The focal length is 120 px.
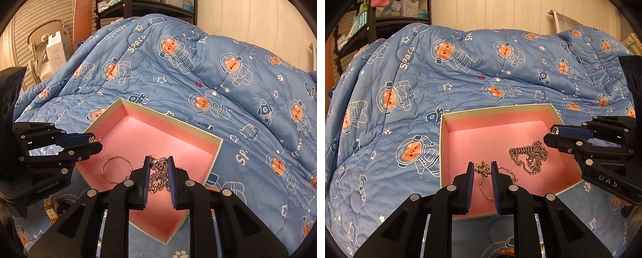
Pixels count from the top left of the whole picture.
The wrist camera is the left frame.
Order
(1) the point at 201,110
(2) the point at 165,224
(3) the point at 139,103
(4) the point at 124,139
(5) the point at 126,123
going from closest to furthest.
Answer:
(2) the point at 165,224, (4) the point at 124,139, (5) the point at 126,123, (1) the point at 201,110, (3) the point at 139,103

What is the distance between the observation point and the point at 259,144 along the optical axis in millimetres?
220

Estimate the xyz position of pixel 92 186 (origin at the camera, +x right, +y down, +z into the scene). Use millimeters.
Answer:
(-84, 75, 127)

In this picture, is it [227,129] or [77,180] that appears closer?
[77,180]

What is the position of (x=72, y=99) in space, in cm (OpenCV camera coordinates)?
(-30.5, -10.3, 34.9)

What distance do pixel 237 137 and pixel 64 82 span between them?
1.995 ft

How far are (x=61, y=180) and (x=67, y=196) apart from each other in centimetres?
12.3

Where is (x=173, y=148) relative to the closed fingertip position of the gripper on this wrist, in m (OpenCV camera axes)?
(0.026, -0.002, 0.074)

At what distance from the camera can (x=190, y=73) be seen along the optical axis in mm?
324

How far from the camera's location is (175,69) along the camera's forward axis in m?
0.33

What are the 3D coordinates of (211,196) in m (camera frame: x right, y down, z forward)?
(0.037, 0.047, 0.069)

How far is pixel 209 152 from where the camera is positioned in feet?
0.62

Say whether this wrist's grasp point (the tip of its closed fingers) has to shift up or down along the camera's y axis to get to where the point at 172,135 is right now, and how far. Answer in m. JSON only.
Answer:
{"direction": "up", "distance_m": 0.024}

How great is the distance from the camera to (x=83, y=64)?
12.63 inches

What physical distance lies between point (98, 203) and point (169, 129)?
0.17 meters

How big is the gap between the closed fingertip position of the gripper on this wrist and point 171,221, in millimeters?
94

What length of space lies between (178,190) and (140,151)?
0.14m

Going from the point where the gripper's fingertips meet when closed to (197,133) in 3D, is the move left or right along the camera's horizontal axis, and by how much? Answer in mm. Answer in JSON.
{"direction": "right", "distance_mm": 56}

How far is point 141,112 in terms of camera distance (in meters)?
0.22

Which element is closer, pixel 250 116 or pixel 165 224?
pixel 165 224

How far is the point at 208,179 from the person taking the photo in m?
0.17

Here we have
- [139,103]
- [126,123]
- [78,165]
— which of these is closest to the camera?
[78,165]

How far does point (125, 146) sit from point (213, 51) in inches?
13.58

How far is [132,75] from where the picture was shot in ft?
1.13

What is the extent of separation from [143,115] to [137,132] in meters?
0.04

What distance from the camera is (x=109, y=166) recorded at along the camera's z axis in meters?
0.19

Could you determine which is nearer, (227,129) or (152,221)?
(152,221)
